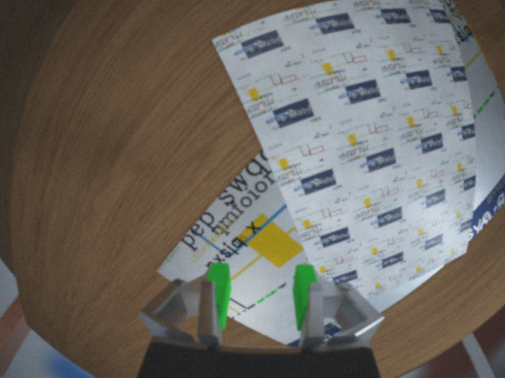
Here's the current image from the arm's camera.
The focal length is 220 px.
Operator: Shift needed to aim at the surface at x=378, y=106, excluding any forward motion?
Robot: 87 mm right, then 97 mm up
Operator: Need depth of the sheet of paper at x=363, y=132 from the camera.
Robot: Approximately 144 mm
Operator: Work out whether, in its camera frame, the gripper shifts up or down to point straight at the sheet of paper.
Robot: Up
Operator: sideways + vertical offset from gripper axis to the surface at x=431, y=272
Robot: 216 mm right, then 76 mm down
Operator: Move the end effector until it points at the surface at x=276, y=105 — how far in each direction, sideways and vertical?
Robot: 9 mm right, then 90 mm up
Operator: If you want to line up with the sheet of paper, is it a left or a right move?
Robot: Right
